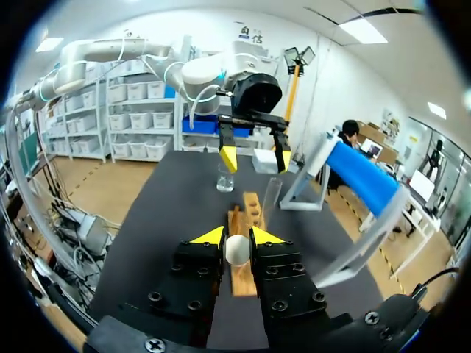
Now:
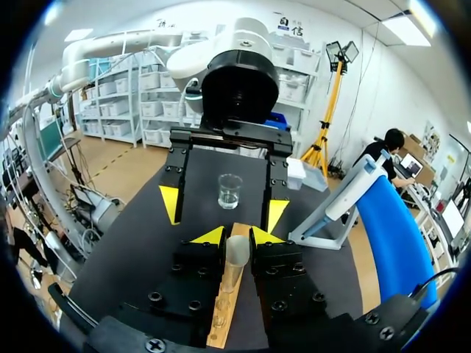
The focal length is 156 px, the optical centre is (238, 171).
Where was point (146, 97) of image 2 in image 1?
[113, 110]
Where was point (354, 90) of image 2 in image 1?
[311, 89]
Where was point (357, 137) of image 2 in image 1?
[316, 132]
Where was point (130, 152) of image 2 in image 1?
[100, 168]
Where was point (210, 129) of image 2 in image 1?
[241, 116]
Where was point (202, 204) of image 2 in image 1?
[203, 192]
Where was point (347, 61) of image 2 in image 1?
[304, 64]
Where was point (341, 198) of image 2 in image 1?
[314, 160]
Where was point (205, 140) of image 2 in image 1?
[238, 123]
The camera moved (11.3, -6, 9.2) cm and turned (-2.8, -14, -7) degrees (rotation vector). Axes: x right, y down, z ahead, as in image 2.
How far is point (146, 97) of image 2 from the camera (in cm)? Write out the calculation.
Match in image 1: (113, 110)
Lens distortion: too large to triangulate
Depth ≈ 214.8 cm
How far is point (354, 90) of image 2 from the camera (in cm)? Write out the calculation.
Match in image 1: (311, 89)
Lens distortion: too large to triangulate
Depth ≈ 161.6 cm
